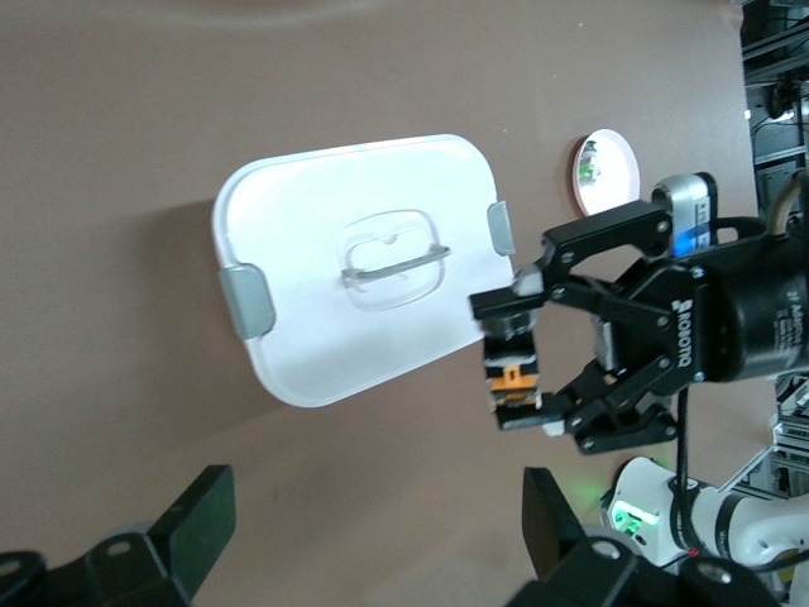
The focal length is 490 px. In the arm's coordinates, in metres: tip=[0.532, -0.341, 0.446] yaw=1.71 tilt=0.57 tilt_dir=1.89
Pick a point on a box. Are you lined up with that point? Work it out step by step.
Box: at (367, 258)
Going straight down, the gripper lands at: (186, 371)
Error right in the picture ≈ 0.151 m
Error up in the picture ≈ 0.117 m
Picture right, in the arm's axes = (cos(yaw), sin(yaw)) = (cos(1.71), sin(1.71)) = (-0.139, 0.990)
Picture up, in the arm's axes = (-sin(yaw), cos(yaw)) = (-0.990, -0.139)
Move = error right × picture right + error up × picture up = 0.151 × (-0.139, 0.990) + 0.117 × (-0.990, -0.139) = (-0.137, 0.133) m
New position = tip + move = (0.532, -0.341) + (-0.137, 0.133) = (0.395, -0.208) m
Distance to move = √((-0.137)² + 0.133²) = 0.191 m
Lined up (within 0.02 m)? 0.191 ≥ 0.02, so no
